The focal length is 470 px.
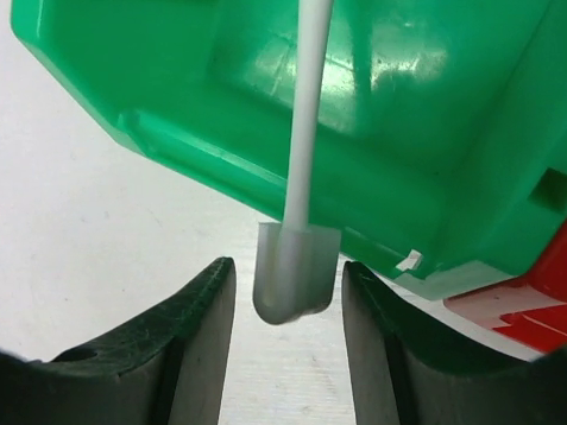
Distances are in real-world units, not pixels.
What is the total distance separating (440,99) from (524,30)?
0.031 m

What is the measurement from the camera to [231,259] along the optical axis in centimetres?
14.7

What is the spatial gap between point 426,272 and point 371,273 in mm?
24

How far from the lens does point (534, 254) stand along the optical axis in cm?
11.3

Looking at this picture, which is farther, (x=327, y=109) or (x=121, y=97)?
(x=327, y=109)

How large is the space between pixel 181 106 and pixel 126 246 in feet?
0.309

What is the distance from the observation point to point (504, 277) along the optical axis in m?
0.120

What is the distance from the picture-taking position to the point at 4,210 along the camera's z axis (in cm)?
23.8

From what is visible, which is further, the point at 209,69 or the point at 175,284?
the point at 175,284

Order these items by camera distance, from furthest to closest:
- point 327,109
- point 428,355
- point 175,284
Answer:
point 175,284
point 327,109
point 428,355

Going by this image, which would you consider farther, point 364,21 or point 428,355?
point 364,21

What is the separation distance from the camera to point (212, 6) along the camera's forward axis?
156 millimetres

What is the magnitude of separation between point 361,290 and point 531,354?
98 millimetres

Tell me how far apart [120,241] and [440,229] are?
5.65 inches

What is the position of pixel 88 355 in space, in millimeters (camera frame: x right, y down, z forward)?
(-31, 22, 74)

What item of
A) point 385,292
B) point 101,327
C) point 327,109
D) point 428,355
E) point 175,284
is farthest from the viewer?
point 101,327

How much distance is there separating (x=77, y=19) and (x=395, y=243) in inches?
4.22

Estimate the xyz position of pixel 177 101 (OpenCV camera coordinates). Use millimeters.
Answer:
(-34, -35, 150)

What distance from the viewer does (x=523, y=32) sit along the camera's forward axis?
0.447 ft

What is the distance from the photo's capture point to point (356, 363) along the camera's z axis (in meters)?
0.114

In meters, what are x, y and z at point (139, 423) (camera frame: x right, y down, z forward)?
(-0.018, 0.026, 0.059)

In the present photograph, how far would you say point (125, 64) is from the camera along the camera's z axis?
133mm

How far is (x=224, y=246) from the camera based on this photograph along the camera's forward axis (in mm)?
200
